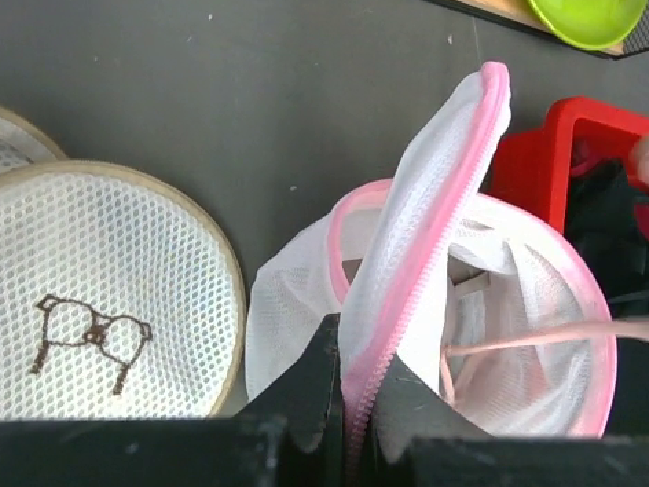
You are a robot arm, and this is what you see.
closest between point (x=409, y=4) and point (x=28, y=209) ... point (x=28, y=209)
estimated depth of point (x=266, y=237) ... 12.7 inches
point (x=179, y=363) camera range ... 11.4 inches
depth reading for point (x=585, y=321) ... 8.9 inches
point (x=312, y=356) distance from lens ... 4.3 inches
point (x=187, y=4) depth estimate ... 11.9 inches
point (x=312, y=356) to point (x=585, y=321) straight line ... 6.5 inches
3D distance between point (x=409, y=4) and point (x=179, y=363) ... 10.7 inches
